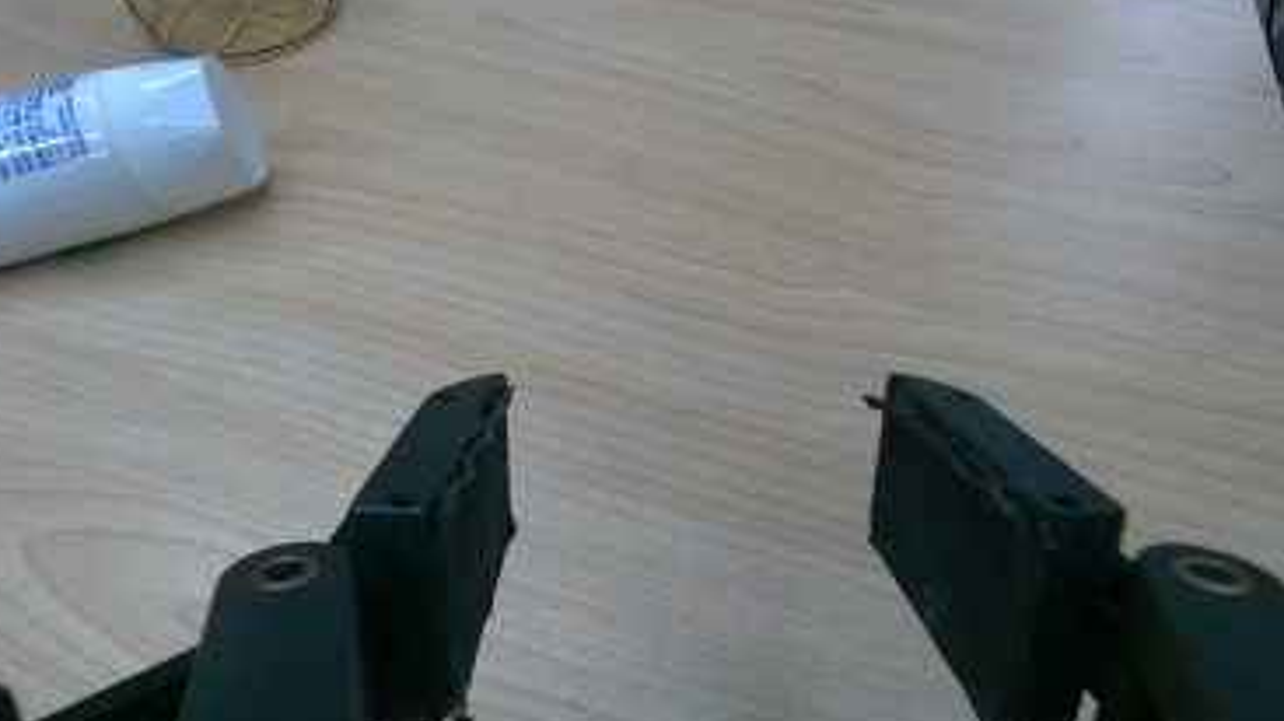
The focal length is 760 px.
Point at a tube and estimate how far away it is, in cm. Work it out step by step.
Position in the image: (92, 155)
Edges: (41, 89), (83, 244)
Span in the image = sqrt((83 - 41)**2 + (244 - 89)**2) = 161 px
Real span ~ 3.8 cm
Depth = focal length * real span / span in the image = 760 * 3.8 / 161 = 17.9 cm
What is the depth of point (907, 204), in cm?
22.0
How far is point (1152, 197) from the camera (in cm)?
22.4
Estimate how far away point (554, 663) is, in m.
0.14
